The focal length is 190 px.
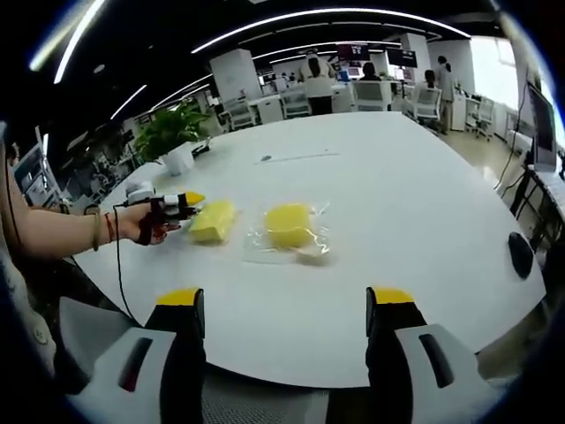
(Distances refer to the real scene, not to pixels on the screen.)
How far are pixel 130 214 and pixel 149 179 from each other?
34.36 inches

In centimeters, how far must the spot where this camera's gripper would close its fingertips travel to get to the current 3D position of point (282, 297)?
13.5

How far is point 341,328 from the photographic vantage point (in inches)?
7.39

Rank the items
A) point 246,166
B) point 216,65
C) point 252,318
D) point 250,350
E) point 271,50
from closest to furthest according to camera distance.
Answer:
point 250,350
point 252,318
point 246,166
point 216,65
point 271,50

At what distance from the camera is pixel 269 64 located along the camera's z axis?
4881 mm

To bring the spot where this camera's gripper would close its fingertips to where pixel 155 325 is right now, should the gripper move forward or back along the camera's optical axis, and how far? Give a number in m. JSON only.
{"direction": "back", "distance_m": 0.069}

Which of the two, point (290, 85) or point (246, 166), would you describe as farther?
point (290, 85)

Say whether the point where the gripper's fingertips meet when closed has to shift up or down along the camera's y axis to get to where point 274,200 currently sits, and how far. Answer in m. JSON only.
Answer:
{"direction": "up", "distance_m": 0.075}

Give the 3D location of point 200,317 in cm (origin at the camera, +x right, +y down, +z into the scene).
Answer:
(-4.7, 6.2, 8.5)

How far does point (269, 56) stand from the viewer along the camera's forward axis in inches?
186.01

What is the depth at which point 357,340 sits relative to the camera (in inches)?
6.64

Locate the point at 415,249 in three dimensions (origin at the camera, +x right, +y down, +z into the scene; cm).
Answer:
(21.0, 6.5, 23.8)

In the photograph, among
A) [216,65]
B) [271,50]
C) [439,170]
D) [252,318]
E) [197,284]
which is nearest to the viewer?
[252,318]

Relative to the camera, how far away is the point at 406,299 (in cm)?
7.9

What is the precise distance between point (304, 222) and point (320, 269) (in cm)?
8.1

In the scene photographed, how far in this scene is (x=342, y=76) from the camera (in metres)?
3.880

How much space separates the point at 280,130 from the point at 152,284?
87.5 centimetres

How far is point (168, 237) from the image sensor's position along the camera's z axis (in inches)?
16.51

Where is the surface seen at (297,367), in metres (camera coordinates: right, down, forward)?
(0.016, 0.187, 0.159)

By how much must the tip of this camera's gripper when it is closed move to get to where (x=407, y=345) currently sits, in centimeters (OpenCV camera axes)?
(3.6, -0.3, -8.3)

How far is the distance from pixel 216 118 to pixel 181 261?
5.394 metres

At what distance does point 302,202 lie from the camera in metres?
0.400

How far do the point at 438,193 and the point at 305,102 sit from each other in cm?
313.8

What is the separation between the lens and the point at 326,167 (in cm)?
49.6

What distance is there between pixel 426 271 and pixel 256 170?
1.747ft

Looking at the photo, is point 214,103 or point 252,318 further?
point 214,103

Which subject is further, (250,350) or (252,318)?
(252,318)
